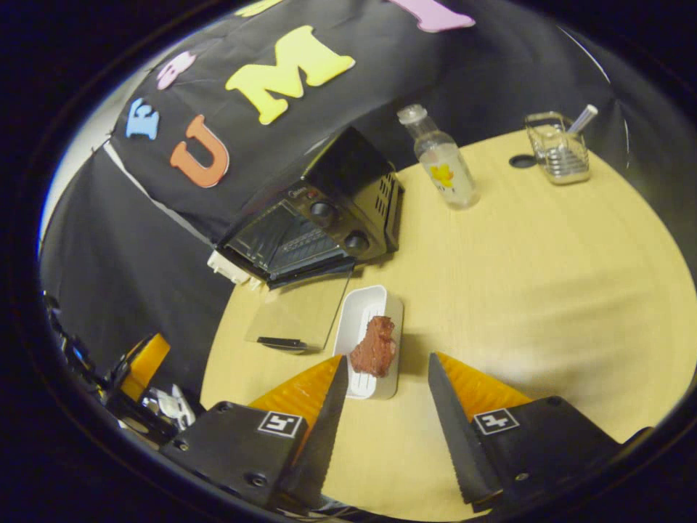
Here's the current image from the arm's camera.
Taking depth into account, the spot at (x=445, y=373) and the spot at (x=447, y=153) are 11 inches apart.
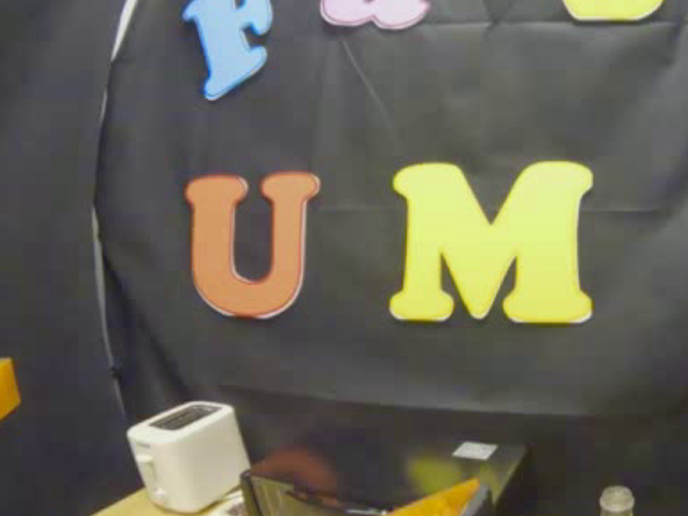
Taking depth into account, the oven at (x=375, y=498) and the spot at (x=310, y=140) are 30 inches apart.
